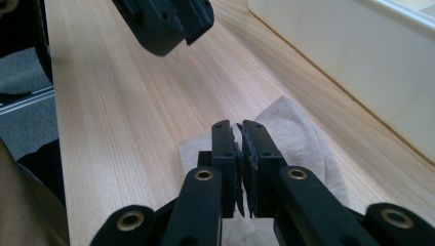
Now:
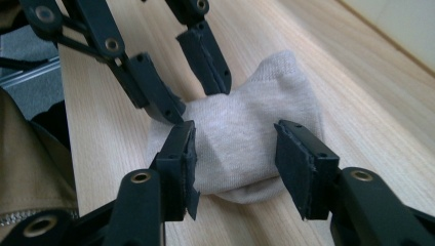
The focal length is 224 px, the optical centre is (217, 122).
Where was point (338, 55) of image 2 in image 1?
[306, 104]
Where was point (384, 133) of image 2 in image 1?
[346, 173]
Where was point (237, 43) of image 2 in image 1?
[220, 92]
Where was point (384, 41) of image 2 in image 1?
[342, 92]
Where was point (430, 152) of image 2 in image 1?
[383, 189]
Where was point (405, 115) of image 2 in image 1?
[362, 157]
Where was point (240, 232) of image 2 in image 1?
out of view
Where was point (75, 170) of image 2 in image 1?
[69, 215]
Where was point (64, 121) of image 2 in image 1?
[52, 162]
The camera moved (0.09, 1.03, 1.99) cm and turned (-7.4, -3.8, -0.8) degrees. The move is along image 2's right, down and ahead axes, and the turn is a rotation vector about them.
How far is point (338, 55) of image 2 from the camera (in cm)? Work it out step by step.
Same point in image 1: (306, 104)
Lens distortion: small
Corrected for the turn = (306, 104) rotated by (7.4, 3.8, 0.8) degrees = (326, 75)
Disparity in y = 75 - 55 = 20 px
Pixels from centre = 75 - 122 = -47 px
Depth = (focal length × move down - pixels from centre × move ahead) / disparity = (224 × 1.03 - (-47) × 1.99) / 20 = (230.72 - (-93.53)) / 20 = 324.25 / 20 = 16.2 cm
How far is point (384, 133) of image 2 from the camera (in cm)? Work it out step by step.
Same point in image 1: (346, 173)
Lens distortion: small
Corrected for the turn = (346, 173) rotated by (7.4, 3.8, 0.8) degrees = (363, 147)
Disparity in x = 363 - 384 = -21 px
Pixels from centre = 363 - 217 = 146 px
Depth = (focal length × move right - pixels from centre × move ahead) / disparity = (224 × 0.09 - 146 × 1.99) / (-21) = (20.16 - 290.54) / (-21) = -270.38 / (-21) = 12.9 cm
